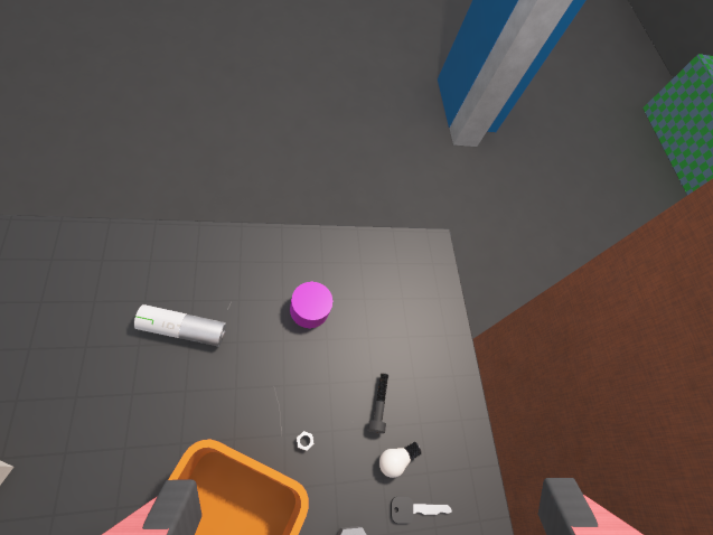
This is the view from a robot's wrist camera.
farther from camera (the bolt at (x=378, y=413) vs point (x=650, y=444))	point (x=650, y=444)
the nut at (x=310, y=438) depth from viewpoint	36.0 cm
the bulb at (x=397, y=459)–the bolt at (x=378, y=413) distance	4.0 cm
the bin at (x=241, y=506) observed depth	33.3 cm
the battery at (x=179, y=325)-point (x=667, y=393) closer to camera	the battery at (x=179, y=325)
